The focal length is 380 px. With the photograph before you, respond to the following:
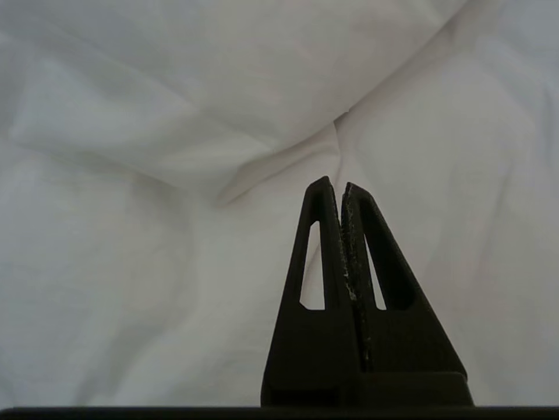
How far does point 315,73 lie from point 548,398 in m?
0.21

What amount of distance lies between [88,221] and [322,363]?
213 millimetres

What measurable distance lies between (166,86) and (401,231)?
0.16 m

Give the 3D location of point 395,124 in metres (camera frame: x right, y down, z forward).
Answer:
(0.080, -0.058, 0.247)

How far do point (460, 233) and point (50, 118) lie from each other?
0.26 metres

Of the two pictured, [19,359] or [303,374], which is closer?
[303,374]

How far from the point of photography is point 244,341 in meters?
0.23

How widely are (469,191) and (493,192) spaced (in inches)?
0.53

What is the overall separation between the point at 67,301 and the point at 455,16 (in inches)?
12.02

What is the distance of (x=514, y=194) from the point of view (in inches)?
7.88

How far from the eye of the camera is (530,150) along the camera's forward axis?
0.20 m

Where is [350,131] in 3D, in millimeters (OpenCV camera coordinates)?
(51, -56, 260)

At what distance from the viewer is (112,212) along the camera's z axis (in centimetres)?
24.3

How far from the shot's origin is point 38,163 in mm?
240

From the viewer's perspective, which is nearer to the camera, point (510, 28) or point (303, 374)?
point (303, 374)

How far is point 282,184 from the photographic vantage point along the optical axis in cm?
25.4

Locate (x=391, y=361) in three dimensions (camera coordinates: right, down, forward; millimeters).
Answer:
(21, 29, 68)

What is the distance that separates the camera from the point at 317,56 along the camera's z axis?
0.673 ft

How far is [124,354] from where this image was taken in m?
0.23

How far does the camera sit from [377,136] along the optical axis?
25.1 cm
